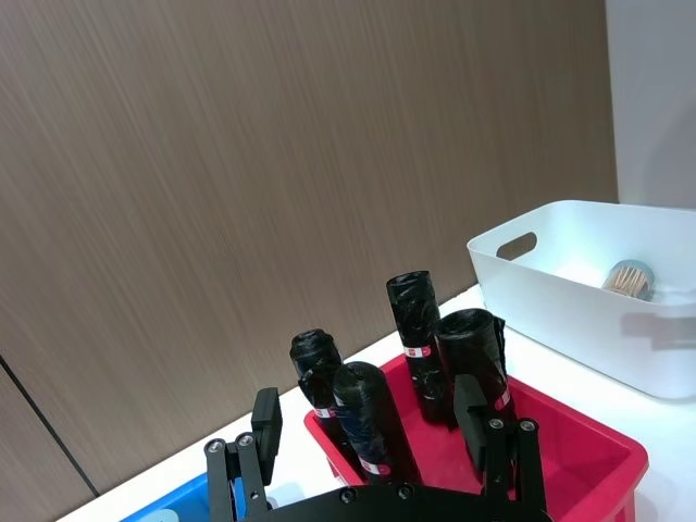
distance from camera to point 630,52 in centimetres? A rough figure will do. Roughly 74 centimeters
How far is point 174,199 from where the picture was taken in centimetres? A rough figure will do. Roughly 49 centimeters
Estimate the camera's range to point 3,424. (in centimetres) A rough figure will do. Roughly 46 centimeters
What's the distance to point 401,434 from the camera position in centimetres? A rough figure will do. Roughly 32 centimeters
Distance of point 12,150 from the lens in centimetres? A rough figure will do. Roughly 42 centimeters
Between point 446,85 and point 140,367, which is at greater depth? Point 446,85
